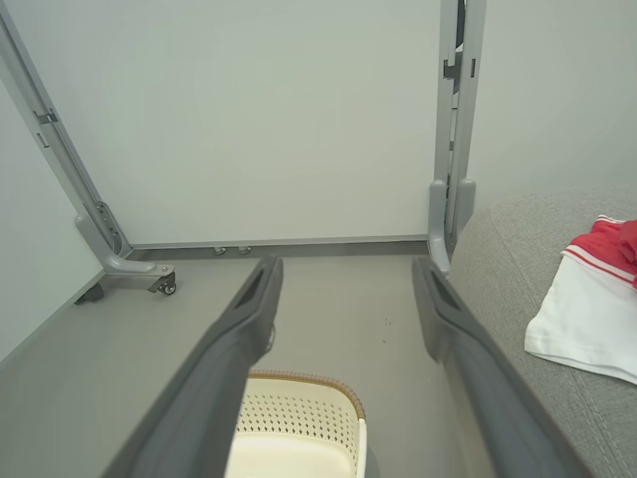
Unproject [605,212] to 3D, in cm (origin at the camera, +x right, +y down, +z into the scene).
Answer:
(34.8, -3.2, 37.2)

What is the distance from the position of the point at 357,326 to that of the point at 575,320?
0.504 meters

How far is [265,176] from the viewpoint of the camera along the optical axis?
0.860m

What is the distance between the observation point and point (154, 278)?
3.088 feet

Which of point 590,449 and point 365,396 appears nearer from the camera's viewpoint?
point 590,449

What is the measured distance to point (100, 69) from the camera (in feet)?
2.543

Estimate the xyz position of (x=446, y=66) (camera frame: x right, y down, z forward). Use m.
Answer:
(0.267, -0.359, 0.660)

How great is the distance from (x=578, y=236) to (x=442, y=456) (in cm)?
39.1

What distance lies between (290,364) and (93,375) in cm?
46.3

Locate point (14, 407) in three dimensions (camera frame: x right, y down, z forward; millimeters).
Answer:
(-668, 371, 717)

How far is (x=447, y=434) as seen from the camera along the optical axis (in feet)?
1.712

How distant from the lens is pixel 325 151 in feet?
2.621

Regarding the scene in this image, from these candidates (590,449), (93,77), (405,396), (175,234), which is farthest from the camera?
(175,234)

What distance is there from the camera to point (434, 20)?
0.620 meters

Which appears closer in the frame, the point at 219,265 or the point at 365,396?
the point at 365,396

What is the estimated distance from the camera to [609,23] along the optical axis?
1.845 feet

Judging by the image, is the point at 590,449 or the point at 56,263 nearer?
the point at 590,449

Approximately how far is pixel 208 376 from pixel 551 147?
86.4 cm

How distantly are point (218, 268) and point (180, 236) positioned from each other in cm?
15.1

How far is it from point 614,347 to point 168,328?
87.1cm

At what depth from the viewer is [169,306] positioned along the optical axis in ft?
3.005

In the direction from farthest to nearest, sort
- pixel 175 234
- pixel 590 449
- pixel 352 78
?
pixel 175 234 → pixel 352 78 → pixel 590 449

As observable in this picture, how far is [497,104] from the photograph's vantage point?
0.675m
